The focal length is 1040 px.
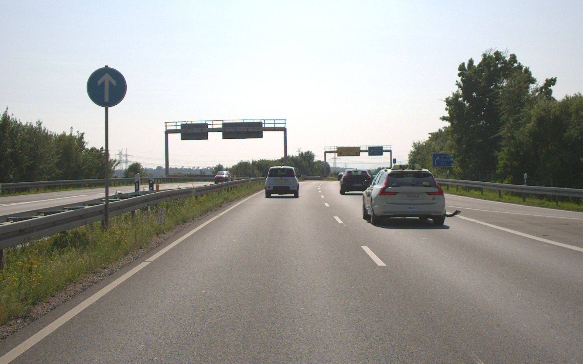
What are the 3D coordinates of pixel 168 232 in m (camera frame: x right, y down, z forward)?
(-2.65, 1.18, 22.71)

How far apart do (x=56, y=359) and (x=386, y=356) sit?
8.47ft

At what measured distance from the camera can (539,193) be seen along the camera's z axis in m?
52.2

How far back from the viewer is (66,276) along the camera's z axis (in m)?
12.8

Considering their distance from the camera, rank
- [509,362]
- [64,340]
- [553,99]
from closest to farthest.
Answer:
[509,362] < [64,340] < [553,99]

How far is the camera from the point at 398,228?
2486 centimetres

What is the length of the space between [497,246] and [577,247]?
57.7 inches

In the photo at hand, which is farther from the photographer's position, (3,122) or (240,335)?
(3,122)

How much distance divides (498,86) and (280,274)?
5606 centimetres

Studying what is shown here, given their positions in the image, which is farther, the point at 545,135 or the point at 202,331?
the point at 545,135

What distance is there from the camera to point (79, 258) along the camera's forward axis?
47.6ft

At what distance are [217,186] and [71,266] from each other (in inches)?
1087

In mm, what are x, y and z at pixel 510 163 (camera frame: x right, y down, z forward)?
(11868, -795, 55902)

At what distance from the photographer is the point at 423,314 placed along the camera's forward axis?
34.7 feet

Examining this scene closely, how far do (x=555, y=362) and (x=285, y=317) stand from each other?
305 centimetres

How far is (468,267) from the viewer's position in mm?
15366

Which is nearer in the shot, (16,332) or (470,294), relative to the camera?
(16,332)

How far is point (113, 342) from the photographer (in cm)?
878

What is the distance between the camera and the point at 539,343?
885 cm

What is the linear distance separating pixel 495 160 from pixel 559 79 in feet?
23.9

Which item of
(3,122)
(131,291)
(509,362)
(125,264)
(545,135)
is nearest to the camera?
(509,362)

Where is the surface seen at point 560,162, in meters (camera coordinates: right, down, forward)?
(12.96, -0.74, 49.75)

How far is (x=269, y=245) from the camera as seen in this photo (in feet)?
63.1
